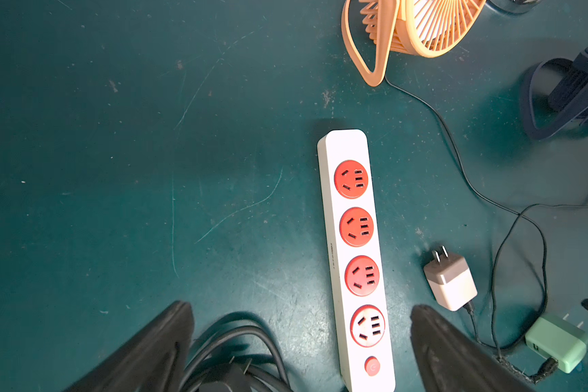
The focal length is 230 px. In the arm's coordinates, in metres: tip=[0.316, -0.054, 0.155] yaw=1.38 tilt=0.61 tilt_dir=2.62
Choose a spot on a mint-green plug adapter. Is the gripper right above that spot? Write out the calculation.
Mint-green plug adapter: pixel (559, 341)
Where the gripper would land: (271, 254)
Gap right in the picture ≈ 0.338 m
Gap up in the picture ≈ -0.103 m
Picture right, in the arm's axes = (cos(yaw), sin(yaw)) = (cos(1.38), sin(1.38)) = (0.190, 0.982)
Picture up, in the arm's axes = (-sin(yaw), cos(yaw)) = (-0.982, 0.190)
Move = gap right · picture right + gap up · picture up = 0.338 · (0.190, 0.982) + (-0.103) · (-0.982, 0.190) = (0.165, 0.312) m
Goal = tip + move = (0.316, -0.054) + (0.165, 0.312) = (0.481, 0.258) m
Length of the move = √(0.165² + 0.312²) = 0.353 m
Lined up (within 0.02 m)? 0.353 ≥ 0.02, so no
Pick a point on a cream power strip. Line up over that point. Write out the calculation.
Cream power strip: pixel (345, 172)
Where the gripper would land: (271, 254)
Gap right in the picture ≈ 0.068 m
Gap up in the picture ≈ 0.076 m
Picture right, in the arm's axes = (cos(yaw), sin(yaw)) = (cos(1.38), sin(1.38)) = (0.190, 0.982)
Picture up, in the arm's axes = (-sin(yaw), cos(yaw)) = (-0.982, 0.190)
Move = gap right · picture right + gap up · picture up = 0.068 · (0.190, 0.982) + 0.076 · (-0.982, 0.190) = (-0.062, 0.081) m
Goal = tip + move = (0.316, -0.054) + (-0.062, 0.081) = (0.254, 0.027) m
Length of the move = √((-0.062)² + 0.081²) = 0.102 m
Already lined up (within 0.02 m)? 0.102 ≥ 0.02, so no
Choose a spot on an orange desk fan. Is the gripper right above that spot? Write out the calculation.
Orange desk fan: pixel (422, 28)
Where the gripper would land: (271, 254)
Gap right in the picture ≈ 0.130 m
Gap up in the picture ≈ 0.197 m
Picture right, in the arm's axes = (cos(yaw), sin(yaw)) = (cos(1.38), sin(1.38)) = (0.190, 0.982)
Picture up, in the arm's axes = (-sin(yaw), cos(yaw)) = (-0.982, 0.190)
Move = gap right · picture right + gap up · picture up = 0.130 · (0.190, 0.982) + 0.197 · (-0.982, 0.190) = (-0.169, 0.165) m
Goal = tip + move = (0.316, -0.054) + (-0.169, 0.165) = (0.147, 0.111) m
Length of the move = √((-0.169)² + 0.165²) = 0.236 m
Lined up (within 0.02 m)? 0.236 ≥ 0.02, so no
